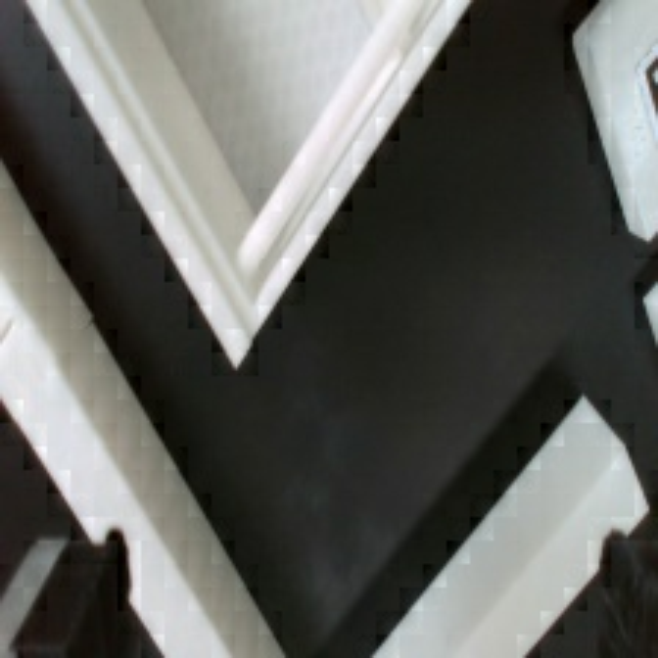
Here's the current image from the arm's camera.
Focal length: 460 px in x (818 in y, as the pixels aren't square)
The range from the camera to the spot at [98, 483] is 17.2 cm.
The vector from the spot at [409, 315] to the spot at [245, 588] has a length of 10.3 cm.
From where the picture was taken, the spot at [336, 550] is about 21.5 cm away.
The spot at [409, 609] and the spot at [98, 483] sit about 13.9 cm from each other.
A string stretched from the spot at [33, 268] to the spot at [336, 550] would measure 13.9 cm.
